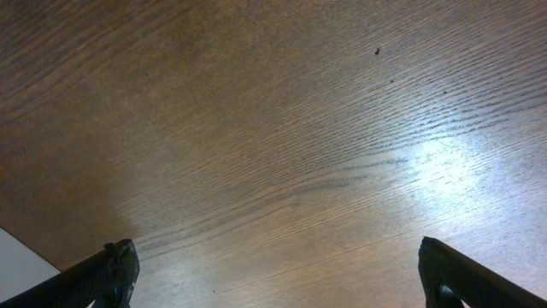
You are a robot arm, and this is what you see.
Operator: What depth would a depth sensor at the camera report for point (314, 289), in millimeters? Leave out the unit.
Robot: 293
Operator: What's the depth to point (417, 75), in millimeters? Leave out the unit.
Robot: 194
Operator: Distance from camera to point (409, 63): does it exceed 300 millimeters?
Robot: nope
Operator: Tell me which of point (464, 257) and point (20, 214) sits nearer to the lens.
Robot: point (464, 257)
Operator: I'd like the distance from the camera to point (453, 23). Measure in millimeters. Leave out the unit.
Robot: 179
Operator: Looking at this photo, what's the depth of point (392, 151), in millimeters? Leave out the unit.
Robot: 220
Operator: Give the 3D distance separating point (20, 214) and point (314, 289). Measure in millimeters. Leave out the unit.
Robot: 295
